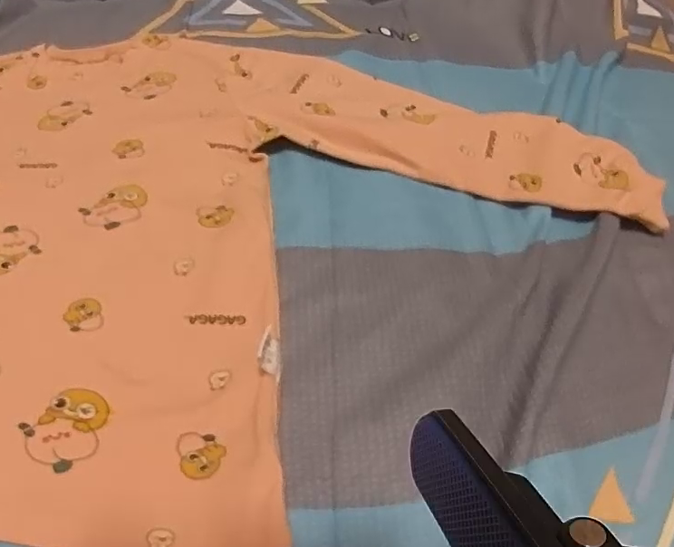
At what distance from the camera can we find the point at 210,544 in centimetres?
23.1

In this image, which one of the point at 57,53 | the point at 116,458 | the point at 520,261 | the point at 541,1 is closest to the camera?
the point at 116,458

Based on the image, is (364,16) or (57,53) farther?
(364,16)

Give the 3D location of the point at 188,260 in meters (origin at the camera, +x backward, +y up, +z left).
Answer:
(-0.336, 0.008, 0.091)

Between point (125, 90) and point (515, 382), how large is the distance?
1.299 feet

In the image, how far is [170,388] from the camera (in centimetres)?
28.1

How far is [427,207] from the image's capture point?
0.393 m

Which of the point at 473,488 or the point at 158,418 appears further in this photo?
the point at 158,418

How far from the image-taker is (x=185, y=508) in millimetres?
240

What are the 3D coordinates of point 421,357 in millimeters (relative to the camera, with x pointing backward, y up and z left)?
(-315, -47, -49)

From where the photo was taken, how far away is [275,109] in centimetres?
43.7

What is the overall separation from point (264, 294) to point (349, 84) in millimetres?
241

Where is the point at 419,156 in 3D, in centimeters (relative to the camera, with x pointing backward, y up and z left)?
(-41.8, 8.7, -6.6)

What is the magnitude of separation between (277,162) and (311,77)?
4.68 inches

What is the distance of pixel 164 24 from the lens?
54.1 cm

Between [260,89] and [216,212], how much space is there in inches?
5.93

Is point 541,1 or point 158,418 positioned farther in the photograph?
point 541,1

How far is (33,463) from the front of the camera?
0.781ft

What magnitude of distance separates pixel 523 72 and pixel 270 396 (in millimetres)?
432

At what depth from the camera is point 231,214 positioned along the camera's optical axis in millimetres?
362

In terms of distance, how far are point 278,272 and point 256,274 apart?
0.015 metres

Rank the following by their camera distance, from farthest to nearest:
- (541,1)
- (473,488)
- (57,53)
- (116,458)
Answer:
(541,1) → (57,53) → (116,458) → (473,488)

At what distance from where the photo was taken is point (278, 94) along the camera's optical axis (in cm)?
45.3
